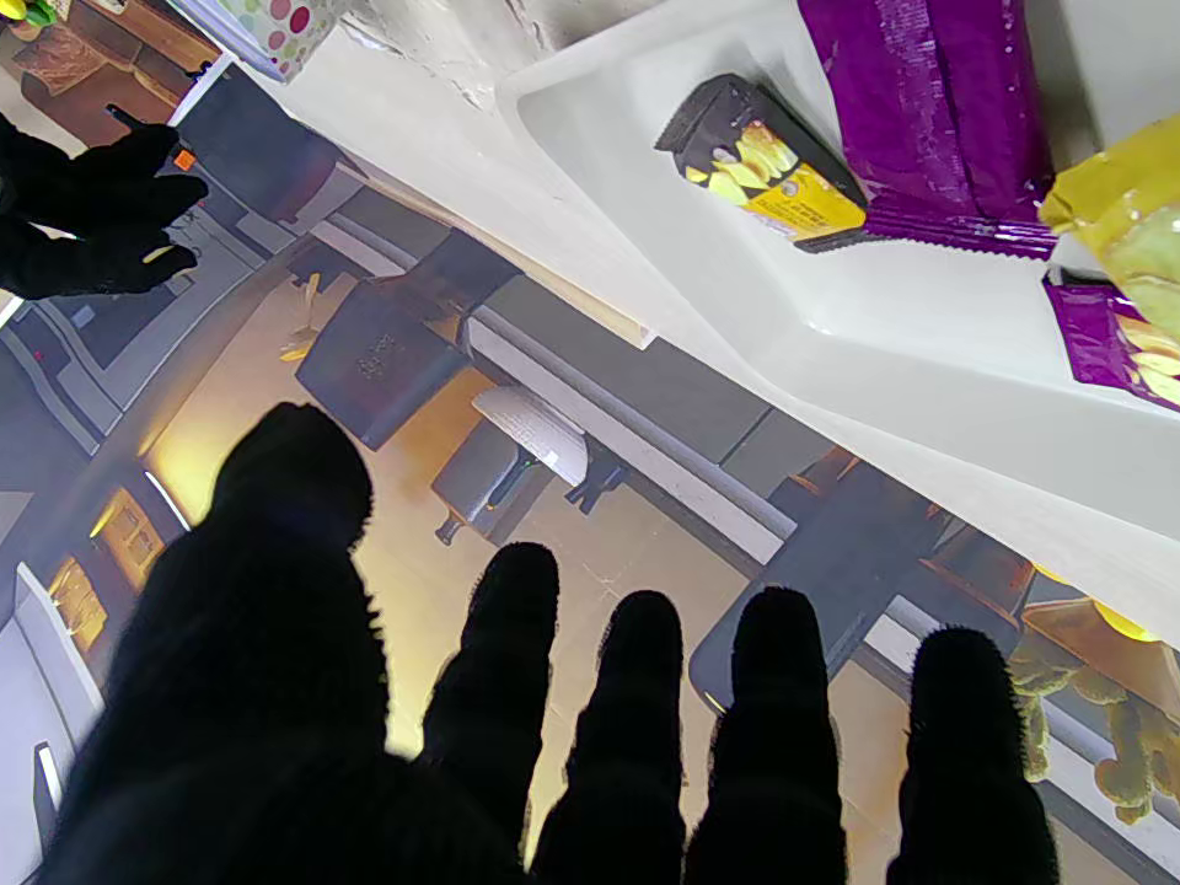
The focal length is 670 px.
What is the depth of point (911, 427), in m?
0.308
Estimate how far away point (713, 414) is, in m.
0.586
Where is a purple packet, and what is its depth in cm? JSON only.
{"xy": [923, 57], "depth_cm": 14.7}
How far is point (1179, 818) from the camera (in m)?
0.408
